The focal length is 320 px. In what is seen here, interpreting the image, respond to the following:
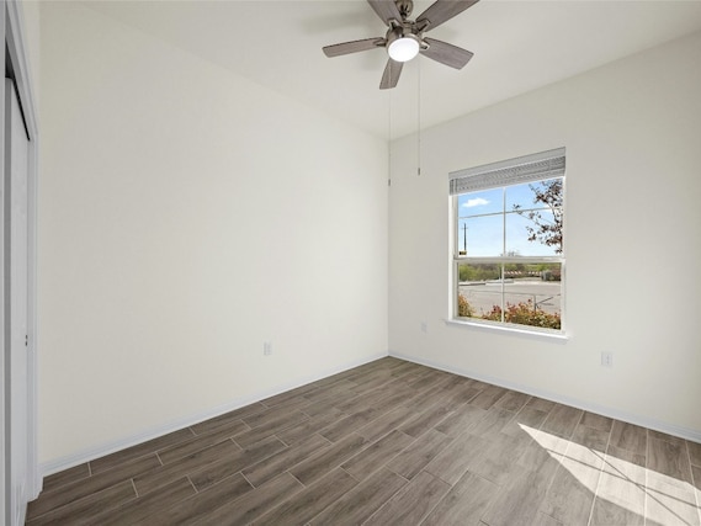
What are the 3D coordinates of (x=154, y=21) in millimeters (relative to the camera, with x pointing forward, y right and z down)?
(2196, -1302, -1609)

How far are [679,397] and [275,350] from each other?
10.3 ft

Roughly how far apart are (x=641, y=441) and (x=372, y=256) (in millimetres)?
2860

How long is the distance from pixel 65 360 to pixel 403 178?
3548 millimetres

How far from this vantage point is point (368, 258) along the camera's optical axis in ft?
13.1

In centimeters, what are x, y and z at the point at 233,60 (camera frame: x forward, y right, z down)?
(260, -93, -160)

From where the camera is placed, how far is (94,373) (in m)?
2.11

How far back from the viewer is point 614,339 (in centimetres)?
250

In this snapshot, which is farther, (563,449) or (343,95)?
(343,95)

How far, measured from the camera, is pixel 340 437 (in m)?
2.32

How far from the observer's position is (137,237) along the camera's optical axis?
228cm

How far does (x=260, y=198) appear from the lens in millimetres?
2934

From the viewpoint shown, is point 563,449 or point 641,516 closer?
point 641,516

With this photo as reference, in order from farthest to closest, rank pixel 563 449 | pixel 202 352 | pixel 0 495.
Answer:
pixel 202 352
pixel 563 449
pixel 0 495

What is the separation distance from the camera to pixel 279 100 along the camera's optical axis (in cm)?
306

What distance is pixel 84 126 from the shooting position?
2.08m

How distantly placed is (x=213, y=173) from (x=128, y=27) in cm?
104

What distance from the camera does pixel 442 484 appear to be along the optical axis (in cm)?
182

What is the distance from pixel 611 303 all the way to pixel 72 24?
4208 mm

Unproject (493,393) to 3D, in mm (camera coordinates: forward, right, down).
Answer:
(3008, 1349, 1230)

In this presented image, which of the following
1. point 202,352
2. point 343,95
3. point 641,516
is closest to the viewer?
point 641,516

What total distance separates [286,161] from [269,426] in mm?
2305

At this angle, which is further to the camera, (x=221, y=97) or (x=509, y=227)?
(x=509, y=227)
